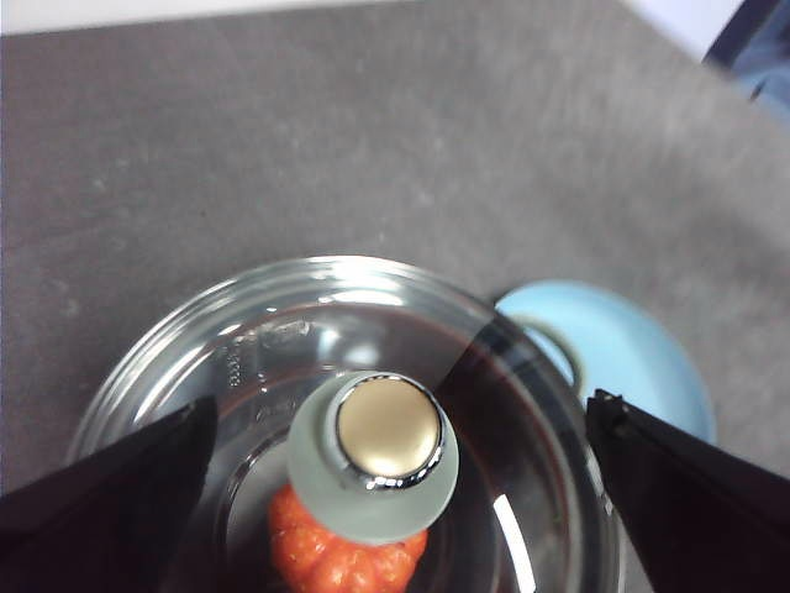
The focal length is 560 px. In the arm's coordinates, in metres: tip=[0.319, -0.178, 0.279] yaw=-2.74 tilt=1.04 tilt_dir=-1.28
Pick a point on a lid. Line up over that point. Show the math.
Lid: at (259, 340)
Spot straight below the gripper: (353, 531)
Error right in the picture ≈ -0.051 m
Error up in the picture ≈ 0.104 m
Picture right, in the arm's axes = (cos(yaw), sin(yaw)) = (cos(-2.74), sin(-2.74)) = (-0.920, -0.391)
Picture up, in the arm's axes = (-sin(yaw), cos(yaw)) = (0.391, -0.920)
Move = error right * picture right + error up * picture up = -0.051 * (-0.920, -0.391) + 0.104 * (0.391, -0.920) = (0.088, -0.076) m
New position = tip + move = (0.319, -0.178) + (0.088, -0.076) = (0.407, -0.254) m
Distance to move = sqrt(0.088^2 + (-0.076)^2) = 0.116 m
Lined up before moving (within 0.02 m)? 0.116 >= 0.02, so no
